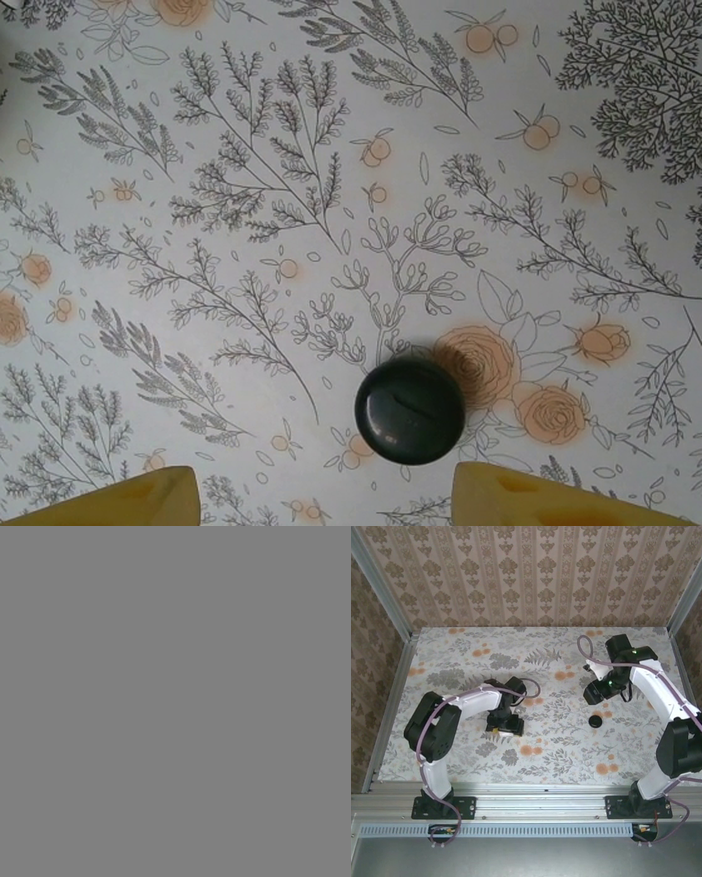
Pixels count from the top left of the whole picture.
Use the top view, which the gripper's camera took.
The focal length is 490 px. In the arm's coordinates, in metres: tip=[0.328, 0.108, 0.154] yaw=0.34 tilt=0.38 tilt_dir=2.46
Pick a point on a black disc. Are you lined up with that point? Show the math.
Black disc: pixel (410, 411)
Where the gripper would land: (383, 341)
Error right in the image: about 0.012 m
Error up in the image: about -0.028 m
Image right, in the arm's axes = (cos(yaw), sin(yaw)) = (cos(0.34), sin(0.34)) = (0.943, 0.333)
Image up, in the arm's axes = (-sin(yaw), cos(yaw)) = (-0.333, 0.943)
Move = error right * image right + error up * image up = 0.012 * (0.943, 0.333) + (-0.028) * (-0.333, 0.943) = (0.021, -0.022) m
Target = tip + move = (0.328, 0.108) + (0.021, -0.022) = (0.349, 0.086) m
Distance to move = sqrt(0.021^2 + (-0.022)^2) = 0.030 m
Lined up (within 0.02 m)? 0.030 >= 0.02, so no
